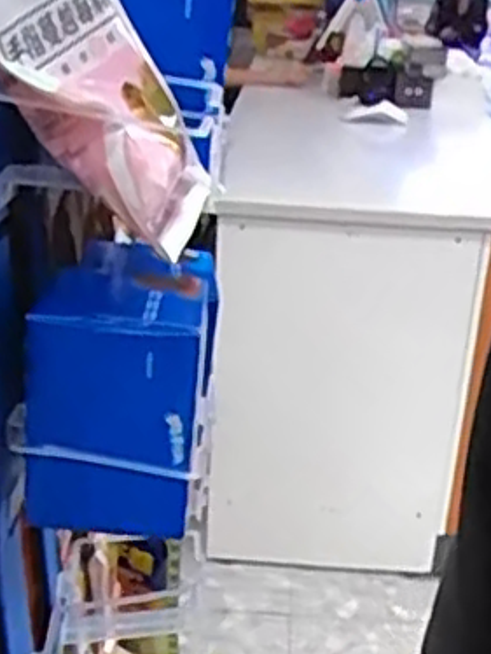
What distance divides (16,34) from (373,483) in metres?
1.786

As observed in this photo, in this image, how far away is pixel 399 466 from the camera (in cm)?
212.0

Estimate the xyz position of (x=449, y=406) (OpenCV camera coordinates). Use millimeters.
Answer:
(447, 174, 2150)

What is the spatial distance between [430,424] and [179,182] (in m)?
1.747

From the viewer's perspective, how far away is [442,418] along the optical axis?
7.020ft

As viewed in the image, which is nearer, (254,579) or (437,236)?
(437,236)

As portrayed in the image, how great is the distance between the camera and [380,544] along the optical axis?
212.1cm

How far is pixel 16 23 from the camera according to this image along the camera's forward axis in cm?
41.3

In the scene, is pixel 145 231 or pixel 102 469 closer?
pixel 145 231

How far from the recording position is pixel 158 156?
44.4 cm

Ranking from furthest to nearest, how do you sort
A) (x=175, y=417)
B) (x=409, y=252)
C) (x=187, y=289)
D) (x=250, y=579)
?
(x=250, y=579) > (x=409, y=252) > (x=187, y=289) > (x=175, y=417)

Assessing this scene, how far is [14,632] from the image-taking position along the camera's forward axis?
1.840 ft

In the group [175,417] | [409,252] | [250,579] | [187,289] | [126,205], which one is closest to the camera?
[126,205]

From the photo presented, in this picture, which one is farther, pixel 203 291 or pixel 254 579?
pixel 254 579

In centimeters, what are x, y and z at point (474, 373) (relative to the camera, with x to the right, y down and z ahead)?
(47.4, 9.6, 204.2)

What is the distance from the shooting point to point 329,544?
6.813 ft

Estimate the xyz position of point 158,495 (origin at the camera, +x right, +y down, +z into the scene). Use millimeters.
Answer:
(-43, 82, 478)

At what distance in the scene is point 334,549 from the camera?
6.845 feet

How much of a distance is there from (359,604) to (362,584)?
0.061 m

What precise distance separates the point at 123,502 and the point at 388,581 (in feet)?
5.558

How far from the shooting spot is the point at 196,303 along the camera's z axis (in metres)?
0.502

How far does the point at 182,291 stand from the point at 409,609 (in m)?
1.643

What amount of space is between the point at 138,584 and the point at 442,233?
1200 millimetres
